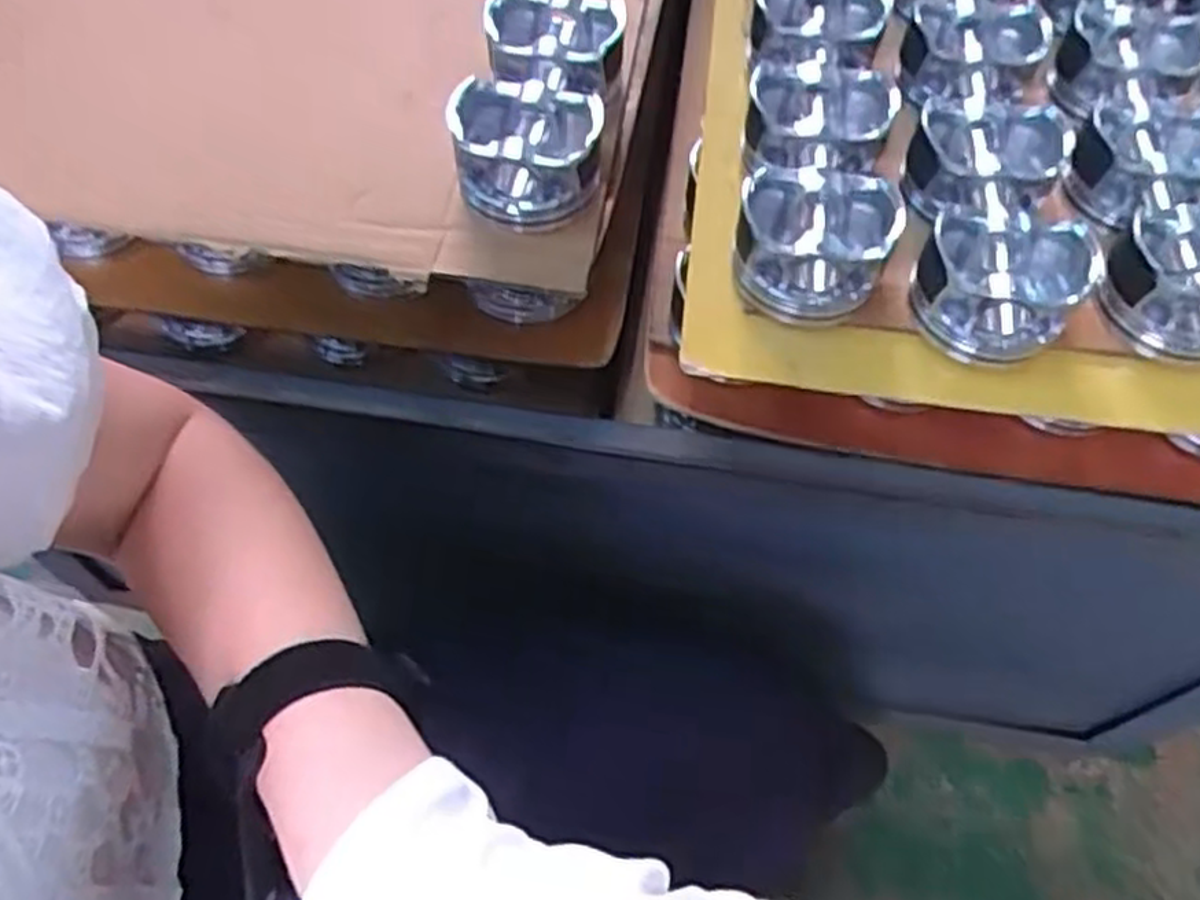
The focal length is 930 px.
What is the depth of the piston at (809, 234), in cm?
50.9
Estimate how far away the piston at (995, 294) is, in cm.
49.8
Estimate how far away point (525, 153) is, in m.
0.509
